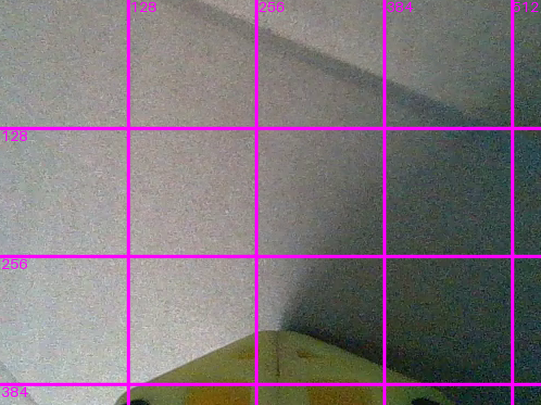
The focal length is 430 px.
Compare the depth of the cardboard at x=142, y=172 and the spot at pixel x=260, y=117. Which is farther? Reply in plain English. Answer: the cardboard at x=142, y=172
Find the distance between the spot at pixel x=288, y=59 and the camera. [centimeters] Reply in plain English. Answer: Approximately 8.5 cm.
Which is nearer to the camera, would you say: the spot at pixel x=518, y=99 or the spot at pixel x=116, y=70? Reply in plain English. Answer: The spot at pixel x=518, y=99 is in front.
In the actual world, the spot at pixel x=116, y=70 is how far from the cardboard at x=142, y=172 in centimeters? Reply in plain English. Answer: ~2.8 cm
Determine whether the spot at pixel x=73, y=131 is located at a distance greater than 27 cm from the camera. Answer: no
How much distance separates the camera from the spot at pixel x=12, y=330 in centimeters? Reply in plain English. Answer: 16.6 cm from the camera.
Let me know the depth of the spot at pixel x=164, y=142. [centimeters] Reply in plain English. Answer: It's 10.7 cm away.
